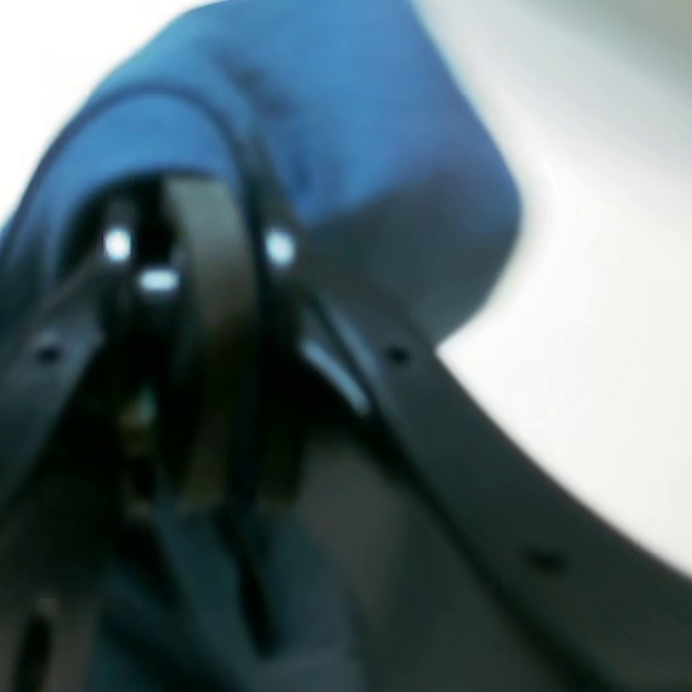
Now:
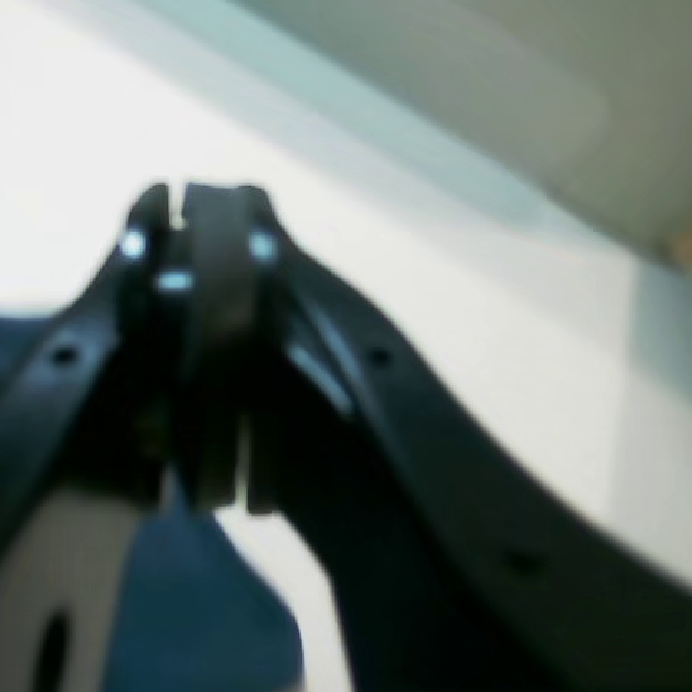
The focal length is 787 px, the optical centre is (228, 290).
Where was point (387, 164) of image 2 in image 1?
[589, 97]
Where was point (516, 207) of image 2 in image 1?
out of view
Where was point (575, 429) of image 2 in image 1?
out of view
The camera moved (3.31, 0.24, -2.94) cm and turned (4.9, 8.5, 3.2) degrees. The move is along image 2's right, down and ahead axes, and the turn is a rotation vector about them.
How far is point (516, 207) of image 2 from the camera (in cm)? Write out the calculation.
In image 1: out of view, so can't triangulate
Estimated depth ≈ 59.9 cm
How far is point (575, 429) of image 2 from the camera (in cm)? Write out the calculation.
In image 1: out of view, so can't triangulate
Estimated depth ≈ 50.4 cm
